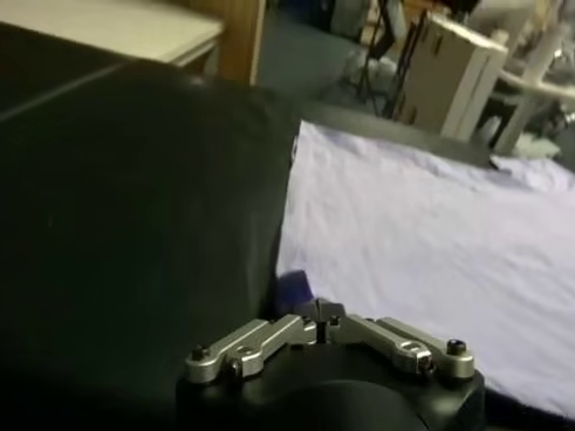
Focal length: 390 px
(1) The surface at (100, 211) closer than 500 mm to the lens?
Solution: Yep
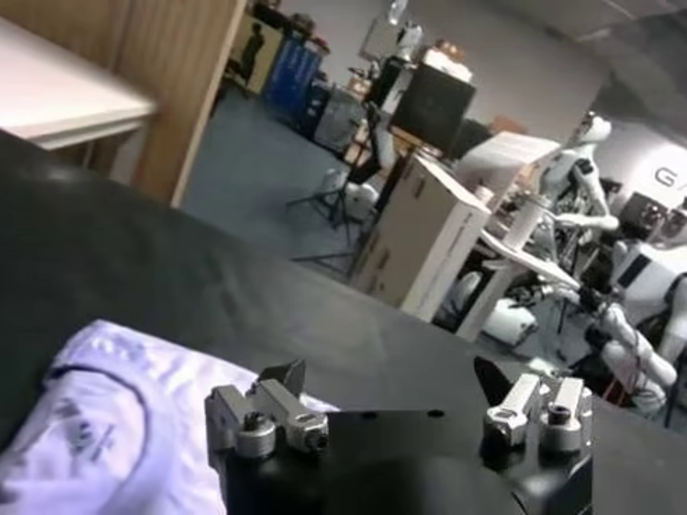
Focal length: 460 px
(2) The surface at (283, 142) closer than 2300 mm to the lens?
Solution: Nope
